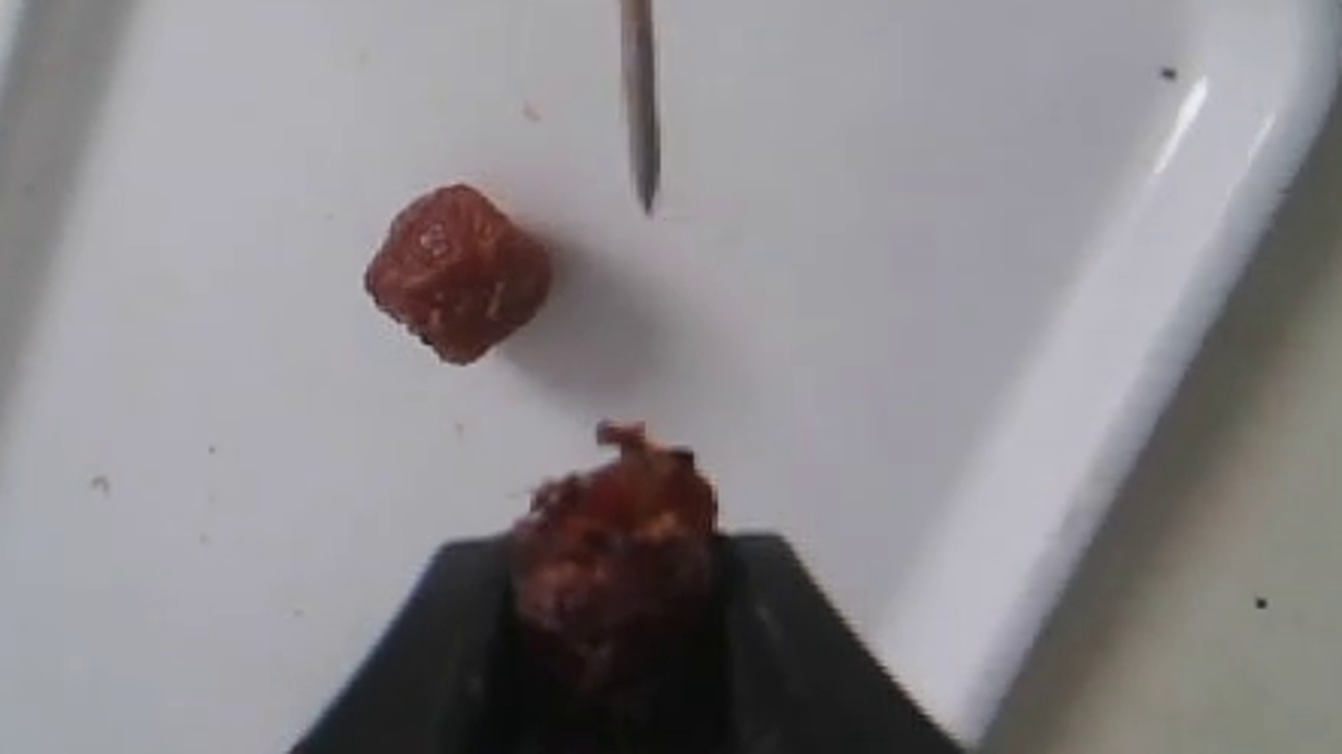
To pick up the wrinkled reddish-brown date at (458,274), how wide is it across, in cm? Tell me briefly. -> Around 2.5cm across.
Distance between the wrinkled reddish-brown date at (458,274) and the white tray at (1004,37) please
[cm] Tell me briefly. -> Close to 8.7cm.
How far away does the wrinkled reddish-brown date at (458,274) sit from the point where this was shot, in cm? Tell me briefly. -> Approximately 21.9cm.
